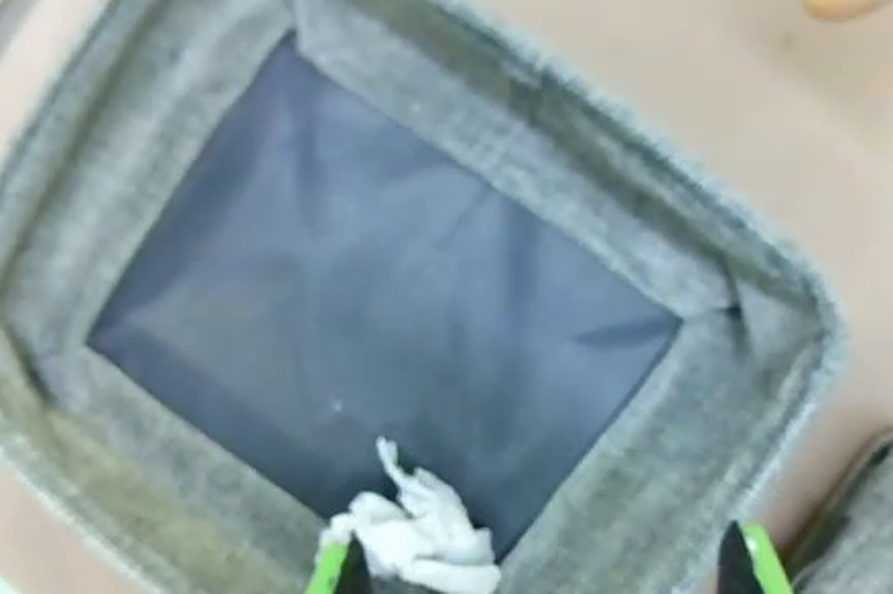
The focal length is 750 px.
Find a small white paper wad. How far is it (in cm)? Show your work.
Location: (419, 534)
Endpoints: (358, 496), (500, 581)
Size in pixels = √((500 − 358)² + (581 − 496)²) = 165 px
Actual size ≈ 6.8 cm
Distance from the camera = focal length × actual size / size in pixels = 750 × 6.8 / 165 = 30.9 cm
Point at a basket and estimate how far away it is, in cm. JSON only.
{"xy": [711, 396], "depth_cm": 29.2}
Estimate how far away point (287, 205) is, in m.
0.295
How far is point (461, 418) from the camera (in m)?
0.303
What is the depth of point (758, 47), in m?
0.297
